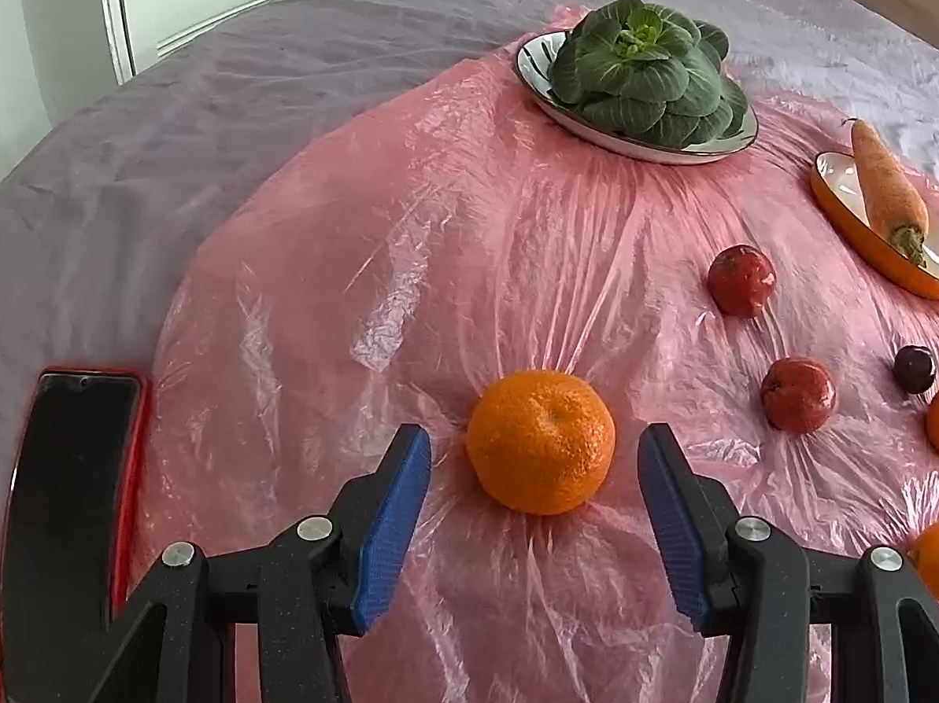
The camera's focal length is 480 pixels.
In the depth comparison of the red case and the dark plum, the closer one is the red case.
Looking through the camera, the pink plastic sheet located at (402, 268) is about 167 mm away.
The real-world width of the large orange tangerine is close to 44 mm.
Out of the white plate and the large orange tangerine, closest to the camera is the large orange tangerine.
